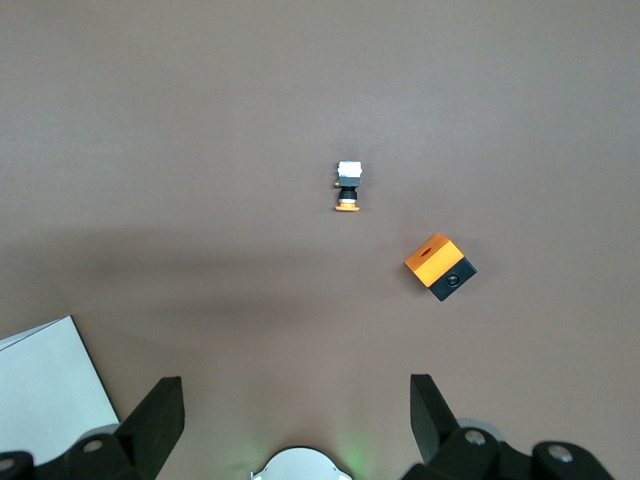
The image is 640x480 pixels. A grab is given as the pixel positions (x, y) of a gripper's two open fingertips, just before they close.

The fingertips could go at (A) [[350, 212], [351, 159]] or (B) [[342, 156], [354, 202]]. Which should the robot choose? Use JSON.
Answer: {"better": "A", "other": "finger_hits_object"}

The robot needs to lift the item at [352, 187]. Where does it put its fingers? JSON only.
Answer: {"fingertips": [[332, 185], [364, 187]]}

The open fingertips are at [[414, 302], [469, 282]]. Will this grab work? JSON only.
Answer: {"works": false, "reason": "slips"}

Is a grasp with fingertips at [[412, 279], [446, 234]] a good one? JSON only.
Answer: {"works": true}

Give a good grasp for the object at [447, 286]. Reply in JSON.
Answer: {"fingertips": [[417, 286], [462, 247]]}

